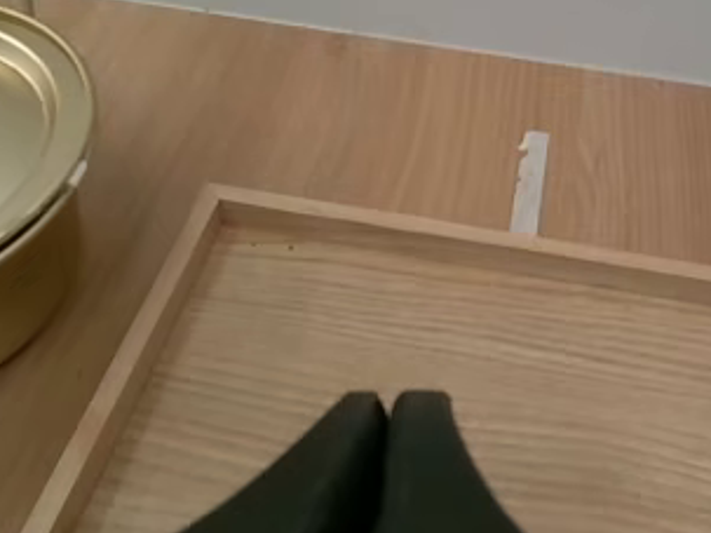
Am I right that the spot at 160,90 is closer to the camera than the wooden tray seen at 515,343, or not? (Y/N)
N
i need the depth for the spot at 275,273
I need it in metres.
about 0.368 m
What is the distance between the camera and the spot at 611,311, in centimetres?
about 35.0 cm
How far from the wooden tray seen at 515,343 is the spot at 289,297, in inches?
about 3.5 in
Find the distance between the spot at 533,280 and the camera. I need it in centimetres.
about 36.2 cm
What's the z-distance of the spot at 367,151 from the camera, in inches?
about 16.8 in
